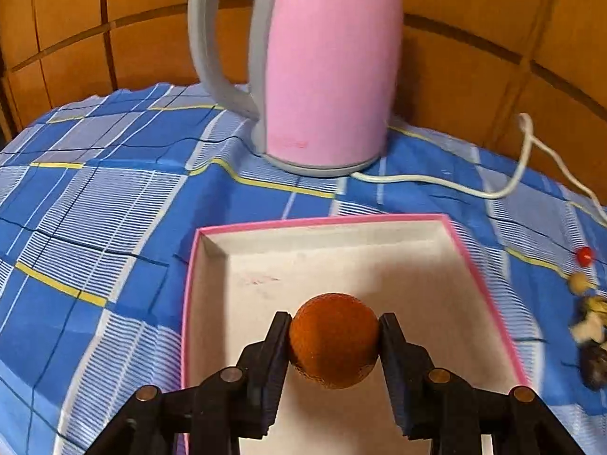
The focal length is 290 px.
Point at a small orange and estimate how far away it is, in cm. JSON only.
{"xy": [334, 332], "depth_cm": 10.5}
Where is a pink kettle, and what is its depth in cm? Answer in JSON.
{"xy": [326, 10], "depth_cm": 16.1}
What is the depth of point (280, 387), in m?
0.09
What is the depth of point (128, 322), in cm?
15.9
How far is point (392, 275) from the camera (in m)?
0.21
